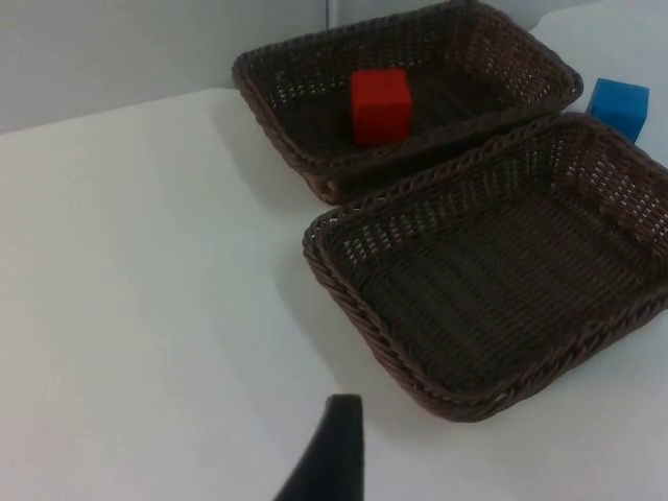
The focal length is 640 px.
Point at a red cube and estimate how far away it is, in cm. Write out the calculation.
Position in the image: (381, 104)
Edge pixels: (352, 108), (411, 108)
Span in the image = 411 - 352 = 59 px
Actual span ≈ 5.3 cm
Distance = focal length × actual span / span in the image = 640 × 5.3 / 59 = 57.5 cm
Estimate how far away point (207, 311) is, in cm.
50.3
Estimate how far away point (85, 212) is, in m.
0.572
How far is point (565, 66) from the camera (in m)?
0.604
